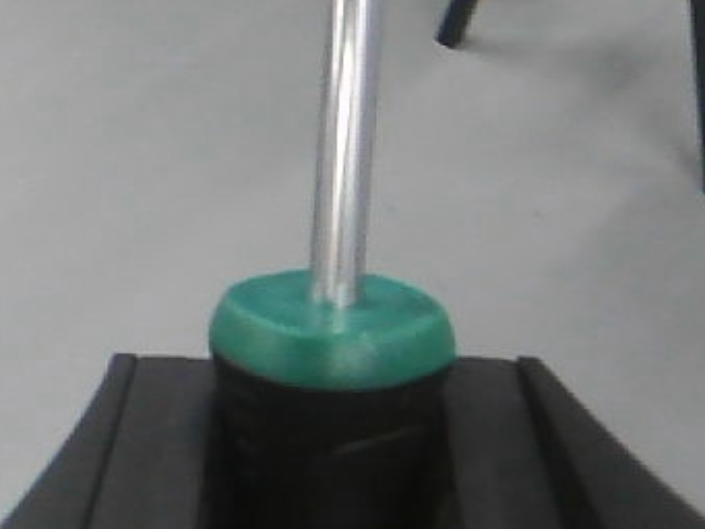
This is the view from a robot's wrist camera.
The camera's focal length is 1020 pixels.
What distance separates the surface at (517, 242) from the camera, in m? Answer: 1.555 m.
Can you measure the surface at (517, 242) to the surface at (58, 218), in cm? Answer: 71.5 cm.
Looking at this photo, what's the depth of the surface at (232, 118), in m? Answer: 1.742 m.
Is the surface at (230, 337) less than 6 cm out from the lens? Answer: No.
